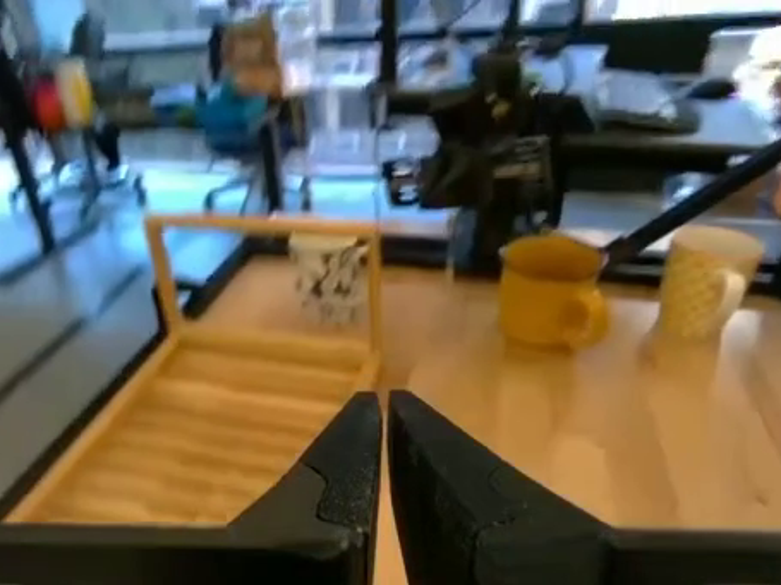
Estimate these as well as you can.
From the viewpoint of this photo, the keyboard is 1.143 metres away.
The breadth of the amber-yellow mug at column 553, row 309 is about 0.104 metres.
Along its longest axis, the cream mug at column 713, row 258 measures 0.125 metres.
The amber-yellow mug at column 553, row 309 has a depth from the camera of 0.601 metres.
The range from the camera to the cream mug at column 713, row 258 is 0.577 metres.
